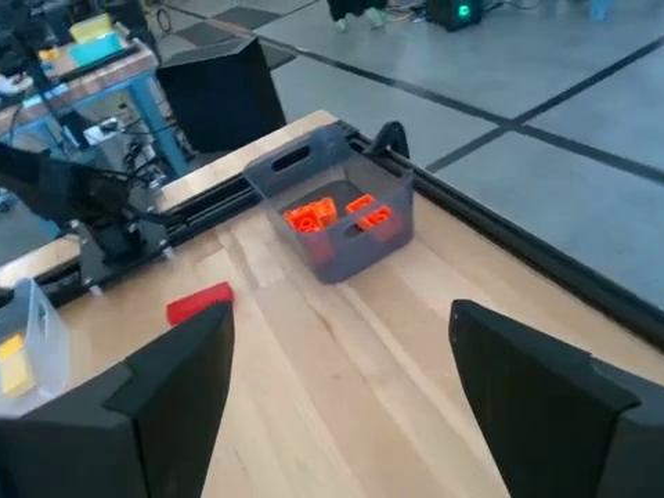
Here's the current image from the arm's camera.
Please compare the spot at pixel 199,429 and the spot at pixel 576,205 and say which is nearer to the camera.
the spot at pixel 199,429
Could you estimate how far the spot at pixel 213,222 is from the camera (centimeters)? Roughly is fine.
61 cm
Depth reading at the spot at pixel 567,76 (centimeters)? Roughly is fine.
233 cm
